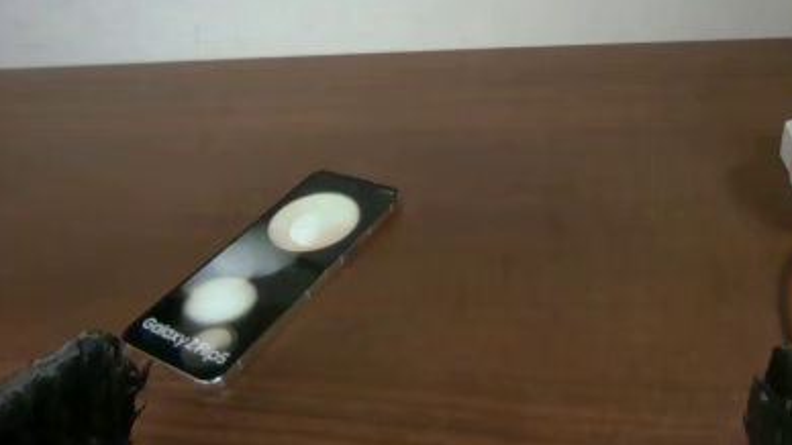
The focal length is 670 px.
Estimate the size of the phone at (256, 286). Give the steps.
Physical span ≈ 16.4 cm
Edges: (164, 364), (380, 184)
Apparent span = √((380 − 164)² + (364 − 184)²) = 281 px
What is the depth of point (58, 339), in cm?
34.5
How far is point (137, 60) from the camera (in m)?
0.677
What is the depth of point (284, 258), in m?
0.378
